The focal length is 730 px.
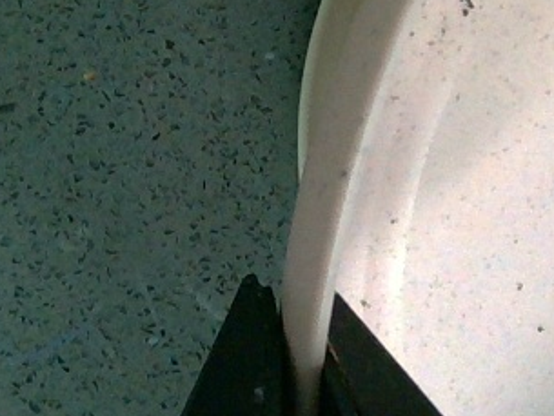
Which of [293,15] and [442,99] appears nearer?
[442,99]

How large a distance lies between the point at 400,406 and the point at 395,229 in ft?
0.149

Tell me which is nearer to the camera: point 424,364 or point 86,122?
point 424,364

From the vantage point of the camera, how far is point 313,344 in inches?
3.34

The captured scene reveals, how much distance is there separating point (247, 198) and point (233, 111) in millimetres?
27

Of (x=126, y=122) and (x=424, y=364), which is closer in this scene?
(x=424, y=364)

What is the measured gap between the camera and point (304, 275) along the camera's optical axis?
8.5cm

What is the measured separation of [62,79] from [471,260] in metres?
0.128

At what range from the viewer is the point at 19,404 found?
211mm

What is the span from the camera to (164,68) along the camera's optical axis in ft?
0.683

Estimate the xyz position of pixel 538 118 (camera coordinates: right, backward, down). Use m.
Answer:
(0.044, -0.126, -0.015)

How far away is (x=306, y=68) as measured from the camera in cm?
21.3

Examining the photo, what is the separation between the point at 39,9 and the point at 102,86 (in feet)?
0.091

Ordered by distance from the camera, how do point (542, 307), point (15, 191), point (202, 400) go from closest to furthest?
1. point (202, 400)
2. point (542, 307)
3. point (15, 191)

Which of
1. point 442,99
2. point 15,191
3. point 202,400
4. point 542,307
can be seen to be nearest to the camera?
point 202,400

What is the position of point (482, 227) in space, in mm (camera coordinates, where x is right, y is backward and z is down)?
(34, -126, 3)

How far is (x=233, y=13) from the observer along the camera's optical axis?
211mm

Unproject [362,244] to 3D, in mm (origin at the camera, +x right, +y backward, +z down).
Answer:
(13, -117, 6)

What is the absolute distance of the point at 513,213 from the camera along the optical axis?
12.8 centimetres

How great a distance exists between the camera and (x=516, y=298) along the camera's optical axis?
0.133 meters

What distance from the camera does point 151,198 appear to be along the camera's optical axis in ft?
0.698
